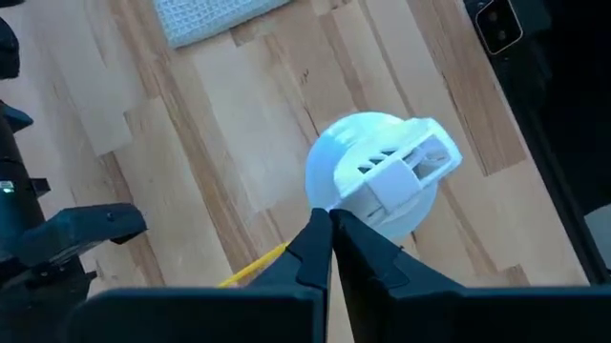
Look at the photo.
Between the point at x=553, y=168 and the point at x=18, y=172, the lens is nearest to the point at x=18, y=172.
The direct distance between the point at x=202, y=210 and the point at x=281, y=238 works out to 84 mm.
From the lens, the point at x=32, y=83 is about 322 mm away.
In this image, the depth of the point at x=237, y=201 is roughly 308 mm.
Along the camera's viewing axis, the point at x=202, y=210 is 310 mm out.
